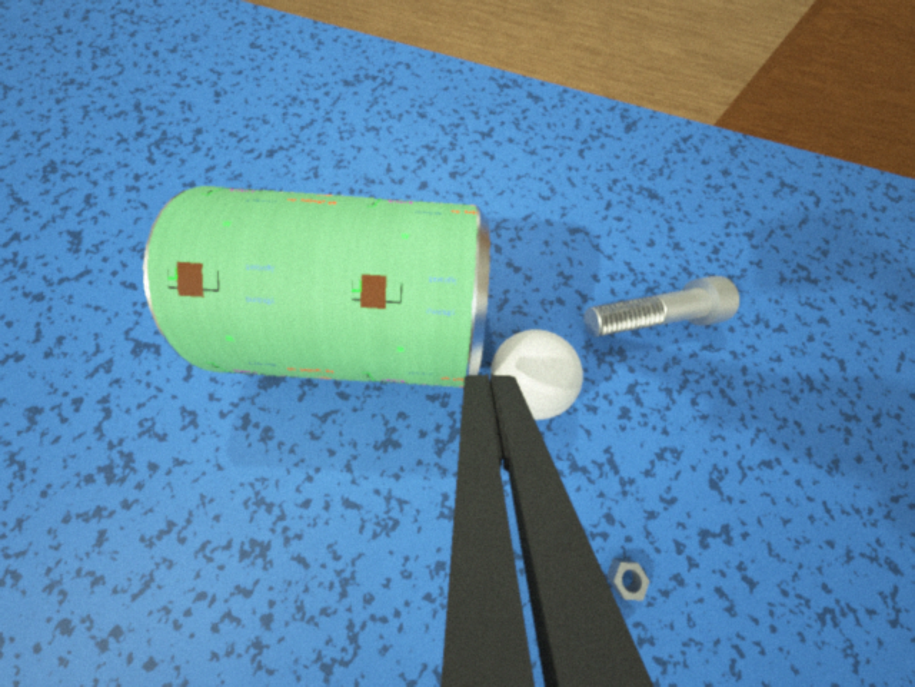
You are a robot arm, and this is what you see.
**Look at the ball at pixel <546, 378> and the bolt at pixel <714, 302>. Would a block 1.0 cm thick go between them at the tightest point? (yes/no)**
Yes

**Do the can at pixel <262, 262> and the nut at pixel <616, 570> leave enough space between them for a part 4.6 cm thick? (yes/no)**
Yes

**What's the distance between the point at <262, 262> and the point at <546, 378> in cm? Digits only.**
10.6

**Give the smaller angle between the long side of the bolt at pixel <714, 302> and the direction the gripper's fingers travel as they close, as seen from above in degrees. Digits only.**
12

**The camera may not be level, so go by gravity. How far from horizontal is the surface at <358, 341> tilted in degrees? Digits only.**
53

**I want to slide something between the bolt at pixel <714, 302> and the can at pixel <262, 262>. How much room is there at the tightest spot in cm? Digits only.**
5.8

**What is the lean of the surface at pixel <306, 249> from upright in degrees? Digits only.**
83

